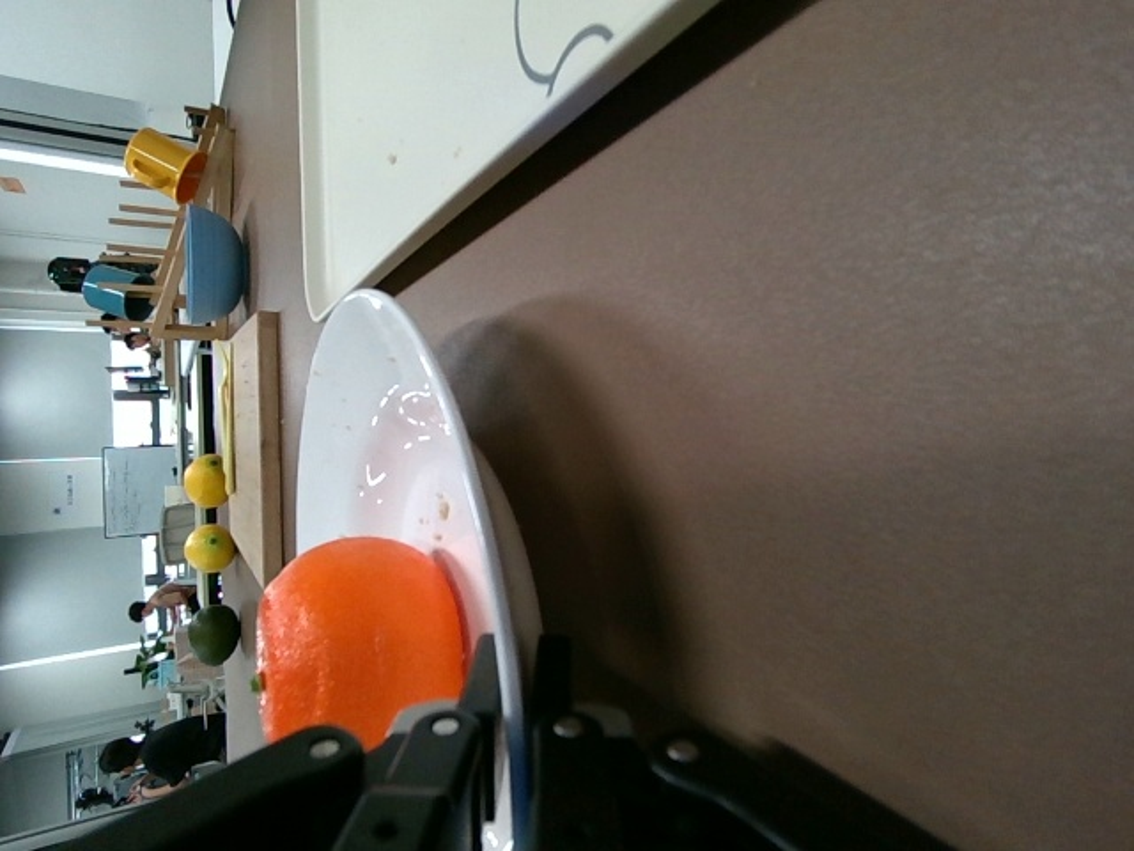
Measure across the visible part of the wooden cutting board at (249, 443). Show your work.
Physical size ≈ 23.4 cm
Opposite edges: (247, 322), (253, 571)
Size in the image = √((253 - 247)² + (571 - 322)²) = 249 px
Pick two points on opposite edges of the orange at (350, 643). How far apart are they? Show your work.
Physical size ≈ 5.9 cm
Opposite edges: (257, 643), (463, 643)
Size in the image = 463 - 257 = 206 px
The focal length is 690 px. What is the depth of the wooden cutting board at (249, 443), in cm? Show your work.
Distance = focal length · physical size / size in the image = 690 · 23.4 / 249 = 64.8 cm
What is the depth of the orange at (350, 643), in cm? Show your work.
Distance = focal length · physical size / size in the image = 690 · 5.9 / 206 = 19.8 cm
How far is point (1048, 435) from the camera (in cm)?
7.8
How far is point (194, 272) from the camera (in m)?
0.728
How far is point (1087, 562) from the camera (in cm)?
7.4
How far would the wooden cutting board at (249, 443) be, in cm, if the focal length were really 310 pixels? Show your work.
Distance = focal length · physical size / size in the image = 310 · 23.4 / 249 = 29.1 cm
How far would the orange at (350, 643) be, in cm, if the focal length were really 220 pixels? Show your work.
Distance = focal length · physical size / size in the image = 220 · 5.9 / 206 = 6.3 cm
